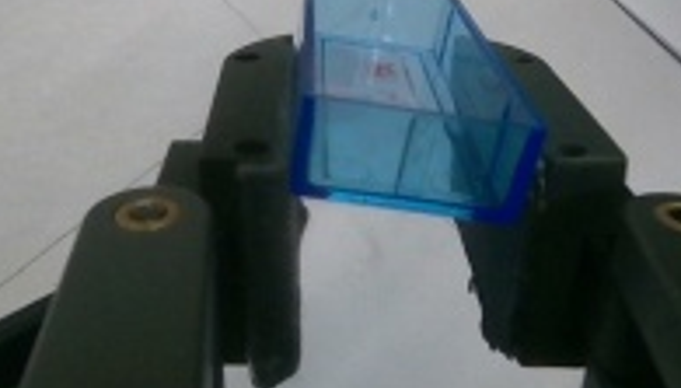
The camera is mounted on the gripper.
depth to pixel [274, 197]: 0.084 metres
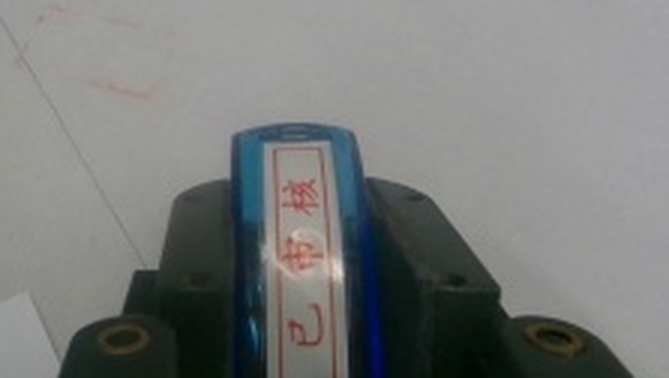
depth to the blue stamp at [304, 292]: 0.086 metres
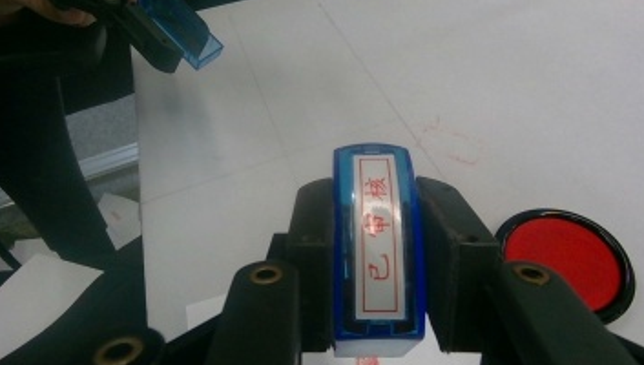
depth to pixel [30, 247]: 1.085 metres
